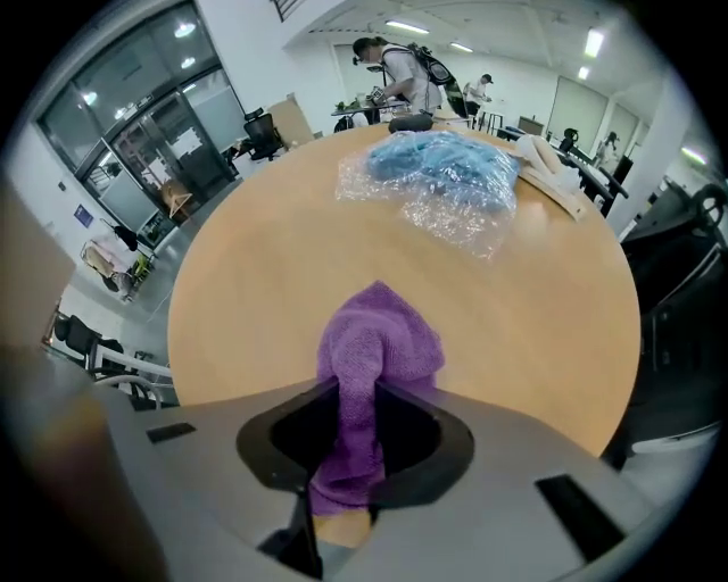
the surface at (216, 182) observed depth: 105.3 inches.
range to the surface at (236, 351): 6.2 inches.
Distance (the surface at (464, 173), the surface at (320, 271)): 8.6 inches.
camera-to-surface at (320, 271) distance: 7.2 inches.
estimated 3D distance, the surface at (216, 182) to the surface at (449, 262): 186.3 inches.
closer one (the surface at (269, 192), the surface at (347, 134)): The surface at (269, 192).
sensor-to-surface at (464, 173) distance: 6.7 inches.
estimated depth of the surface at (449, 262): 6.2 inches.
